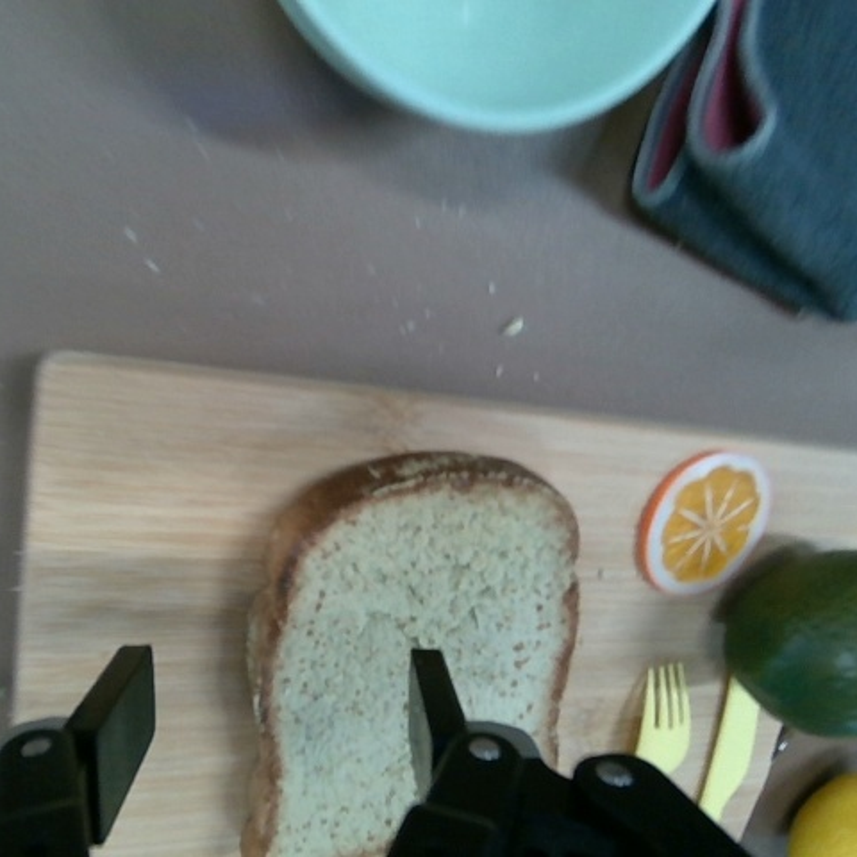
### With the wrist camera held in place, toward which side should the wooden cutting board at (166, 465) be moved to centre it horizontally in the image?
right

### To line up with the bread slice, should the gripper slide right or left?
right

